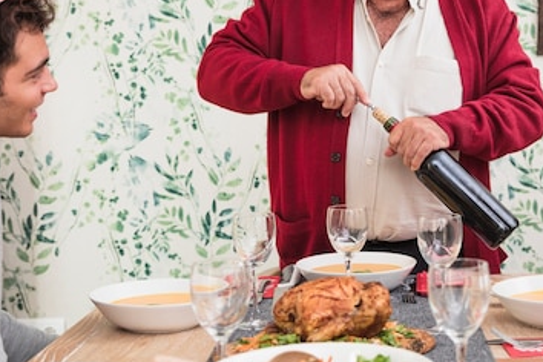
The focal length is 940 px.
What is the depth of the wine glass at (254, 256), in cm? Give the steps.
Edges: (253, 210), (253, 331)
Actual span ≈ 22.7 cm
Span in the image = 331 - 210 = 121 px
Depth = focal length * actual span / span in the image = 940 * 22.7 / 121 = 176.3 cm
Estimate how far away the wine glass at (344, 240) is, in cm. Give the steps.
Edges: (346, 204), (346, 275)
Actual span ≈ 13.3 cm
Span in the image = 275 - 204 = 71 px
Depth = focal length * actual span / span in the image = 940 * 13.3 / 71 = 176.1 cm
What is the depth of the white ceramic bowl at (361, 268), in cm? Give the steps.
Edges: (298, 260), (411, 273)
Actual span ≈ 24.2 cm
Span in the image = sqrt((411 - 298)^2 + (273 - 260)^2) = 114 px
Depth = focal length * actual span / span in the image = 940 * 24.2 / 114 = 199.5 cm
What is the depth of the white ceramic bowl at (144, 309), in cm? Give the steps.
Edges: (90, 300), (190, 288)
Actual span ≈ 17.4 cm
Span in the image = sqrt((190 - 90)^2 + (300 - 288)^2) = 101 px
Depth = focal length * actual span / span in the image = 940 * 17.4 / 101 = 161.9 cm
